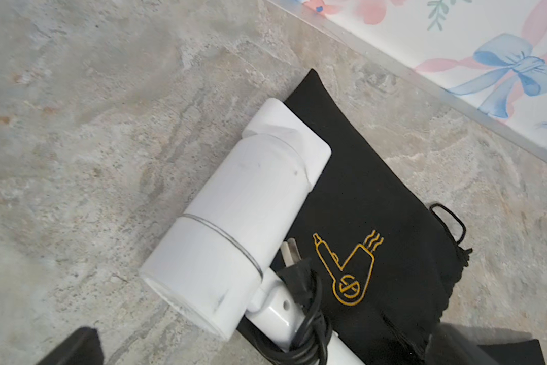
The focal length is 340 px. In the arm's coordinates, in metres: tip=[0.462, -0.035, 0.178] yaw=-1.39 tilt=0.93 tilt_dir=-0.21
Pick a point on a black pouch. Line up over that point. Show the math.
Black pouch: at (380, 247)
Going straight down, the gripper lands at: (157, 308)
Offset right in the picture ≈ 0.196 m
Offset up in the picture ≈ 0.044 m
Picture right, in the arm's axes = (cos(yaw), sin(yaw)) = (cos(-1.39), sin(-1.39)) = (0.180, -0.984)
Picture up, in the arm's axes = (-sin(yaw), cos(yaw)) = (0.984, 0.180)
Move = offset right × picture right + offset up × picture up = 0.196 × (0.180, -0.984) + 0.044 × (0.984, 0.180) = (0.079, -0.185) m
Goal = tip + move = (0.462, -0.035) + (0.079, -0.185) = (0.541, -0.220) m
Distance to move = √(0.079² + (-0.185)²) = 0.201 m
Lined up before moving (within 0.02 m)? 0.201 ≥ 0.02, so no
